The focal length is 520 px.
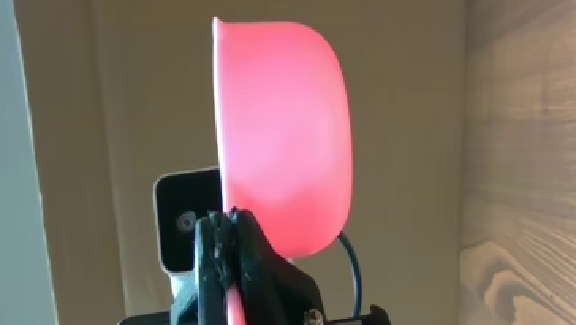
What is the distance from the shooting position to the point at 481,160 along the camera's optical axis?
0.78 meters

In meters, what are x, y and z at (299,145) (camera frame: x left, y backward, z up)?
(-0.003, -0.131, 0.004)

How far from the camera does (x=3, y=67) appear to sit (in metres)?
2.17

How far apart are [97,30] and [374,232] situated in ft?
1.83

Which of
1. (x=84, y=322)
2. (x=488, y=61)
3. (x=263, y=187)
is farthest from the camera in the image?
(x=84, y=322)

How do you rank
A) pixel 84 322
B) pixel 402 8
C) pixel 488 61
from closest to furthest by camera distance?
pixel 488 61 < pixel 402 8 < pixel 84 322

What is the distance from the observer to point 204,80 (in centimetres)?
83.2

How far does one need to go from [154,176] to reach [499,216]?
1.744 feet

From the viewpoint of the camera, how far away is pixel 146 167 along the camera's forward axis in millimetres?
848

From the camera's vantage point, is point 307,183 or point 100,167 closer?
point 307,183

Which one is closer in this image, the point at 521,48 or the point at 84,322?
the point at 521,48

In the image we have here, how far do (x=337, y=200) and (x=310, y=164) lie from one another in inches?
0.47

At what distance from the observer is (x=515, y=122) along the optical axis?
671mm

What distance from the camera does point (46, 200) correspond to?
84.7 centimetres

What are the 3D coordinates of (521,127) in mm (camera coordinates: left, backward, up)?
(-284, -650, 41)

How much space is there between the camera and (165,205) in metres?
0.20

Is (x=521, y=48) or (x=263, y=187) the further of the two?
(x=521, y=48)

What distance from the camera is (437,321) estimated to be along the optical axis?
0.89m

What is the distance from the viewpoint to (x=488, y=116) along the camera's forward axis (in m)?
0.75

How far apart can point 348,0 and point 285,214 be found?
0.74 meters

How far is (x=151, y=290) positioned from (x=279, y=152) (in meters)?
0.82

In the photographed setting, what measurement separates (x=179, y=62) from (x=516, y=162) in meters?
0.51

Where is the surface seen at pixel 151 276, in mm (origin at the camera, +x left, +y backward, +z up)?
(240, -875, -200)
